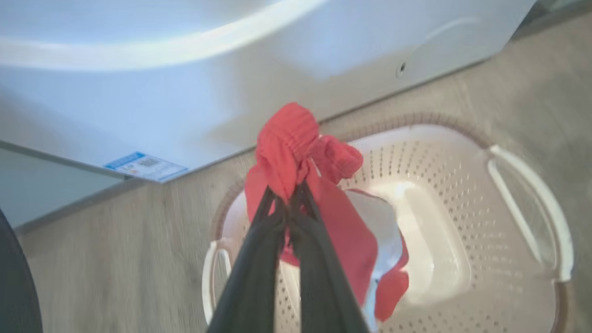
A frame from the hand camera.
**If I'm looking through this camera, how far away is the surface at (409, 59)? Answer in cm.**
30.1 centimeters

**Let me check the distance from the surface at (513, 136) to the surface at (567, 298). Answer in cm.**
26.6 centimeters

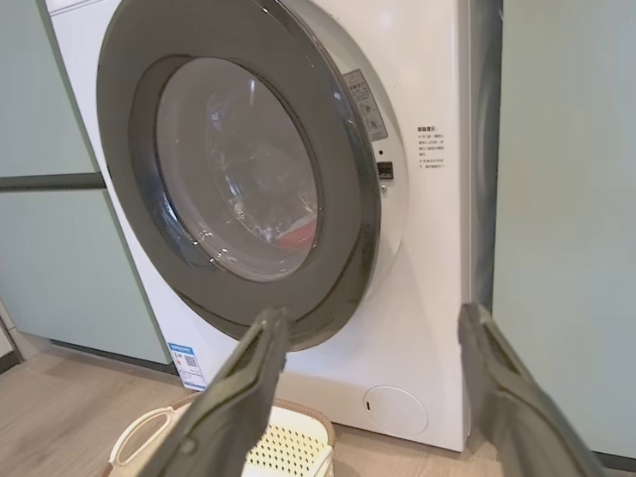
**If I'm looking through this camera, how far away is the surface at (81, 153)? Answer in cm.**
77.5 centimeters

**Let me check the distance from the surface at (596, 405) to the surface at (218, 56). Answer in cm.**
66.8 centimeters

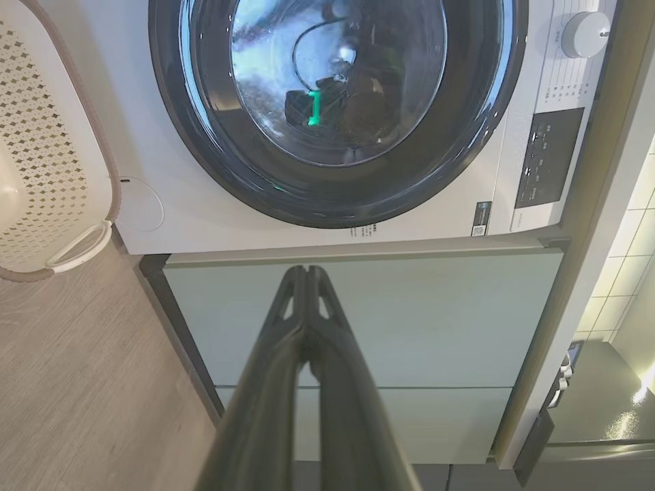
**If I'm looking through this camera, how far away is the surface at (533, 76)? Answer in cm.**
45.6 centimeters

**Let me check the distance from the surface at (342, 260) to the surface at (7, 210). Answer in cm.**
53.2 centimeters

